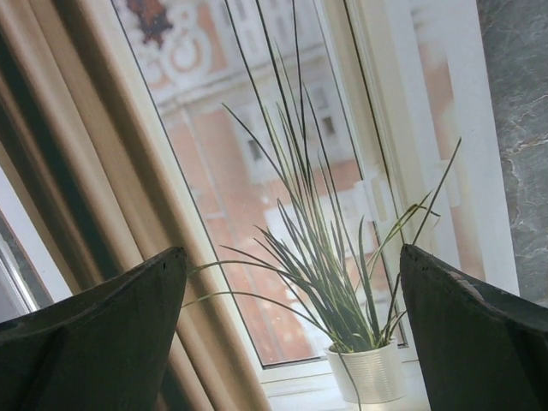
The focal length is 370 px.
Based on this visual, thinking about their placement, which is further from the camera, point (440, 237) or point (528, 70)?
point (440, 237)

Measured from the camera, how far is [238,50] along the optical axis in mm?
189

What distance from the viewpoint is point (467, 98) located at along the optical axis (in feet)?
0.57

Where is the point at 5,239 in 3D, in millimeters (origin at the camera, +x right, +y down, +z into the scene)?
(-184, 23, 264)

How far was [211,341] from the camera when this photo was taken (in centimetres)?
25.7

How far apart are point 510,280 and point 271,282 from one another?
0.14 metres

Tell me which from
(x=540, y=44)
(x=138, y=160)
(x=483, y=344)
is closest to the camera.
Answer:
(x=483, y=344)

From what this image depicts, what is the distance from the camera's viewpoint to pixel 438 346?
0.10m

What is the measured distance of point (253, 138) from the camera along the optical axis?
0.20m

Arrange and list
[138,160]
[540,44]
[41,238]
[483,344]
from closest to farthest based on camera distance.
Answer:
[483,344] → [540,44] → [138,160] → [41,238]

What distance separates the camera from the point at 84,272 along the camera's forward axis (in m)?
0.26

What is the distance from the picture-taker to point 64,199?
240mm

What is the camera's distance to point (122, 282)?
103 millimetres

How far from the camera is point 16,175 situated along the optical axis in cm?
24.1

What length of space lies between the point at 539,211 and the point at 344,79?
0.13 meters

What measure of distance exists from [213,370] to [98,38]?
22.2 centimetres

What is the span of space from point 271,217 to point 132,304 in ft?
0.41

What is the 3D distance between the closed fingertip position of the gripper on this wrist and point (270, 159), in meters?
0.07

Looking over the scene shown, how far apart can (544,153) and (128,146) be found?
0.742 feet

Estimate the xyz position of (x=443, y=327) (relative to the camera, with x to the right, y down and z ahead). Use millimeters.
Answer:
(48, 34, 101)

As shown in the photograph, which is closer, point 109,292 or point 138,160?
point 109,292

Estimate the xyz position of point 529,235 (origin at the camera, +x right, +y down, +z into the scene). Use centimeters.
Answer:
(14.1, 1.6, 19.5)

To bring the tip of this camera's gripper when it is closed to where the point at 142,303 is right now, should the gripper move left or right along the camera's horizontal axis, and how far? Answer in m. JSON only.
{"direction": "left", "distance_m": 0.044}

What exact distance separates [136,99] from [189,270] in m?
0.11

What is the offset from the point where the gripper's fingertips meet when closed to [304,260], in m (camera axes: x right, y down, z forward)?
(0.011, 0.014, 0.073)

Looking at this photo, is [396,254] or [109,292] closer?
[109,292]

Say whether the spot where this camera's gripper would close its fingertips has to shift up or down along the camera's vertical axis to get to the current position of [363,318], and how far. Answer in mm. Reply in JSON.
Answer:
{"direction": "down", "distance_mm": 51}
